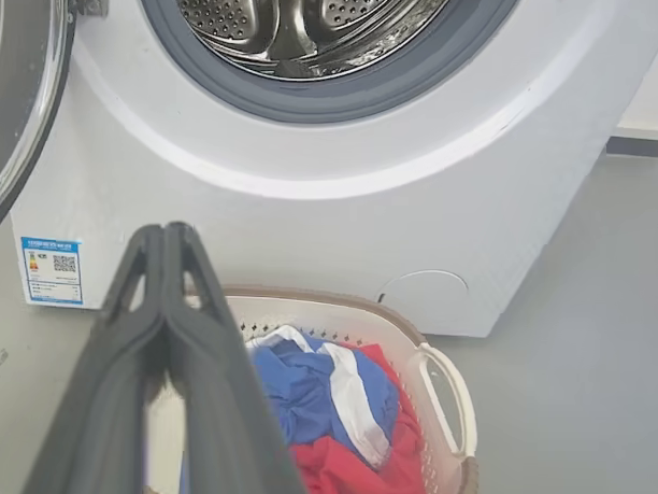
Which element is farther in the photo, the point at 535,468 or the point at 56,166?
the point at 535,468

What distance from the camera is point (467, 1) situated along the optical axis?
1.640 ft

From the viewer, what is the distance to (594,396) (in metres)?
0.785

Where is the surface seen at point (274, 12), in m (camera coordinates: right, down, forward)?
(-0.081, -0.369, 0.810)

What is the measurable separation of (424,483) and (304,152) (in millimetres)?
321

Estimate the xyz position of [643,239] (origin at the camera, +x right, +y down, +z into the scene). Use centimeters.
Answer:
(55.4, -1.8, 110.8)

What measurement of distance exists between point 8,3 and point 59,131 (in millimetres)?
215

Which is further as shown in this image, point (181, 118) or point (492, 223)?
point (492, 223)

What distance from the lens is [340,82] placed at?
53.2 cm

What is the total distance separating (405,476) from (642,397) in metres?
0.456

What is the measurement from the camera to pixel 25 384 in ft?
1.883

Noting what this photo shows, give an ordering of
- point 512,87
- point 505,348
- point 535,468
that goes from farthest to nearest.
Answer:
point 505,348 → point 535,468 → point 512,87

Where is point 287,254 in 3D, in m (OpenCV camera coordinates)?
(-0.049, 0.008, 0.622)

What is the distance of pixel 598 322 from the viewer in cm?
90.0

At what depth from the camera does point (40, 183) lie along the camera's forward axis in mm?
504

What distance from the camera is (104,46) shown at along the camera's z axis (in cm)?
44.5

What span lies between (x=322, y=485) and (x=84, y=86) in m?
0.411

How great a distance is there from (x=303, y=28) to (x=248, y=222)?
41.1 cm

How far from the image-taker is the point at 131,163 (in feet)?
1.670

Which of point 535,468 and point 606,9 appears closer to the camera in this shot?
point 606,9

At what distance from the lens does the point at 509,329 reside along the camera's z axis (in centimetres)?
84.4

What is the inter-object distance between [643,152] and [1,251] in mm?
1392

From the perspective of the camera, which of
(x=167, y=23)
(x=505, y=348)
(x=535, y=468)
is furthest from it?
(x=505, y=348)
